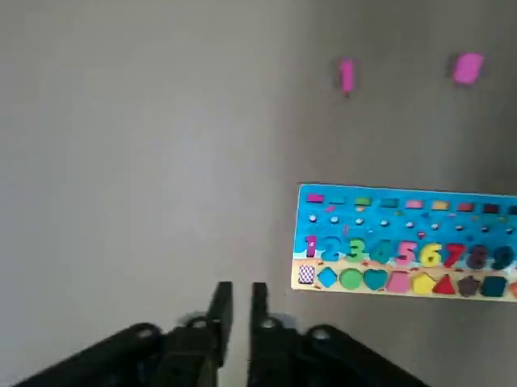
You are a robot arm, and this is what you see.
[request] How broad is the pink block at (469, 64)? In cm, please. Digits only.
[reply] 3.0
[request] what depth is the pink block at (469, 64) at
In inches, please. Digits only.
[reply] 15.7
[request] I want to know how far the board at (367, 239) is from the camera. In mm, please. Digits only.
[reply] 480
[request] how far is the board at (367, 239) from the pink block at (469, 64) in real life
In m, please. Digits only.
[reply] 0.272
